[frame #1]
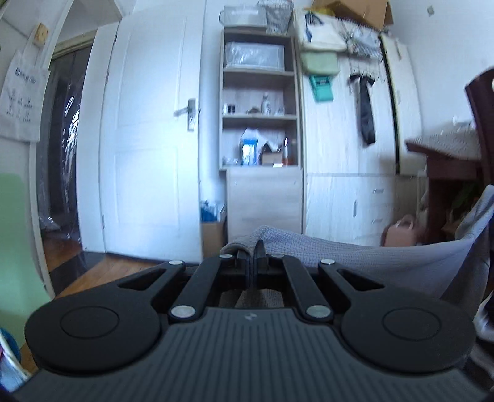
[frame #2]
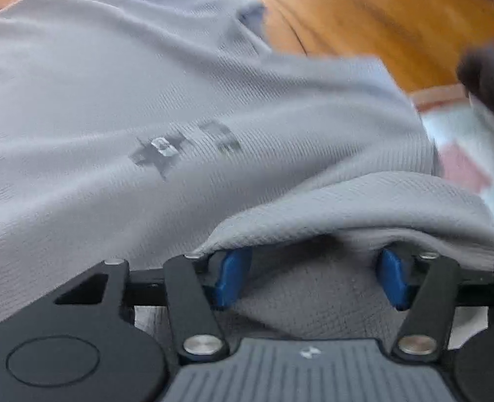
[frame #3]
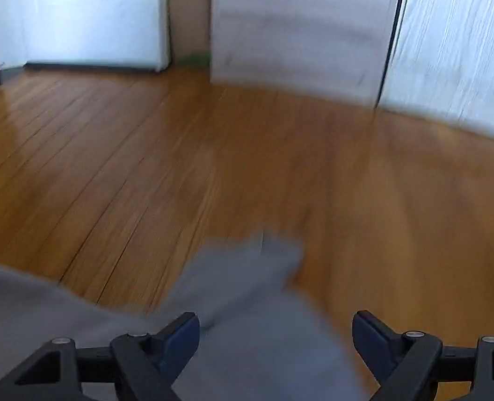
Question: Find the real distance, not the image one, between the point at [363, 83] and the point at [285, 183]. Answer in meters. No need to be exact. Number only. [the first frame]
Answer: 0.9

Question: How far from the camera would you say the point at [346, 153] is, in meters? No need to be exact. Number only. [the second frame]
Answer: 0.2

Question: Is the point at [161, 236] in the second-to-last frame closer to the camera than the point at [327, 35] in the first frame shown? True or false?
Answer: True

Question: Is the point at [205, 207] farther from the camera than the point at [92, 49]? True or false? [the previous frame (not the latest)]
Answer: False

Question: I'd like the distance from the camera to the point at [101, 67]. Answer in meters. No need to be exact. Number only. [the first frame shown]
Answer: 1.4

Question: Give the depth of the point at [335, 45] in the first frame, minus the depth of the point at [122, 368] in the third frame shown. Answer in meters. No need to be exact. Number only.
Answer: 1.2

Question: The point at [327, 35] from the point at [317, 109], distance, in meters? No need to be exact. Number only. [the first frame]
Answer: 0.6

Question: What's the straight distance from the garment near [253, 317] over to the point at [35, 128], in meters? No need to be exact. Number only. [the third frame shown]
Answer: 0.7

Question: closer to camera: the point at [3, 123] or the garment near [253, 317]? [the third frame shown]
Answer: garment near [253, 317]

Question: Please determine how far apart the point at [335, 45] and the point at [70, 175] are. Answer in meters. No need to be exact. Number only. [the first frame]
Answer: 2.5

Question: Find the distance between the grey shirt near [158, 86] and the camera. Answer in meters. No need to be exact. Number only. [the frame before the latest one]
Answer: 0.3

